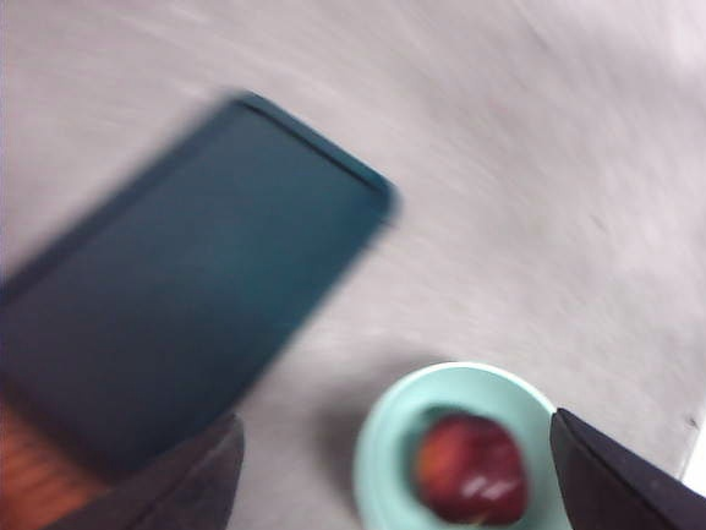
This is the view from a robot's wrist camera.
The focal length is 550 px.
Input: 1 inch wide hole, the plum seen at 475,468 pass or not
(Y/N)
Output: N
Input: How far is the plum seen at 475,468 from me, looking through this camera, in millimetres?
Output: 298 millimetres
